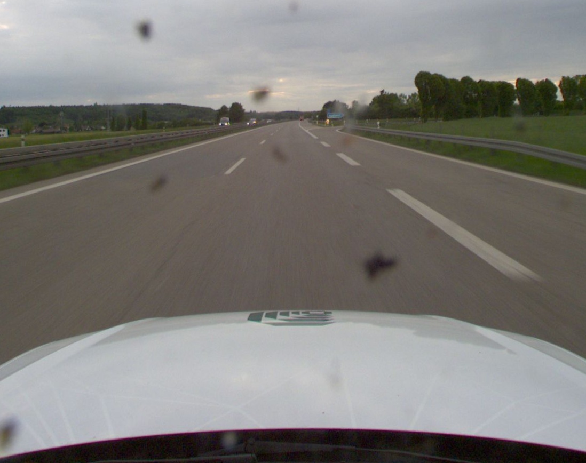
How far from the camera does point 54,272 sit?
5474 millimetres

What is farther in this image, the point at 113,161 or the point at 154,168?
the point at 113,161

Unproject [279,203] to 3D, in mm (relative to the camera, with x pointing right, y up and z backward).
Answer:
(-240, 525, -9506)

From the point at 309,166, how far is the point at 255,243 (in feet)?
34.0

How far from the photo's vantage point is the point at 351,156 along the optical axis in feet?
68.6

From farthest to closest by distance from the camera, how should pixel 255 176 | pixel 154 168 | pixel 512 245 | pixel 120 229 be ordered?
pixel 154 168, pixel 255 176, pixel 120 229, pixel 512 245

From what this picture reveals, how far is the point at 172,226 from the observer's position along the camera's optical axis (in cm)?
751

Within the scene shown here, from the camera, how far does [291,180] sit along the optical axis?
12.9 meters

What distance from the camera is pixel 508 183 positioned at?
38.6 feet

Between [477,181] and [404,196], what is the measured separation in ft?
10.0

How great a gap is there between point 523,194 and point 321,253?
5.83m

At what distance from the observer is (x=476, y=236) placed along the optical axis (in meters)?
6.77

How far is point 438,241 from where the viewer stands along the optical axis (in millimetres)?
6477

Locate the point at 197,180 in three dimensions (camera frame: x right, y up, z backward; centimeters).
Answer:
(-246, 131, -1326)

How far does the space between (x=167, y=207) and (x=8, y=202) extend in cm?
344

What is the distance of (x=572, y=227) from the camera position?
7.21 m

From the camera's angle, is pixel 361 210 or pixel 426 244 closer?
pixel 426 244

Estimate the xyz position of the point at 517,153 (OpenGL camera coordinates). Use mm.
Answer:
(6972, 2411, -16066)

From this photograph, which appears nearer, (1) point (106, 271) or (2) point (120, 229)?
(1) point (106, 271)

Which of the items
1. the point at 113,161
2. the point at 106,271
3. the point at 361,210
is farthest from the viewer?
the point at 113,161

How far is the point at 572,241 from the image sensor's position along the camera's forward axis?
638cm

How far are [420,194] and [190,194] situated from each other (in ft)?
15.2

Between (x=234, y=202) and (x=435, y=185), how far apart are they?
4.76m
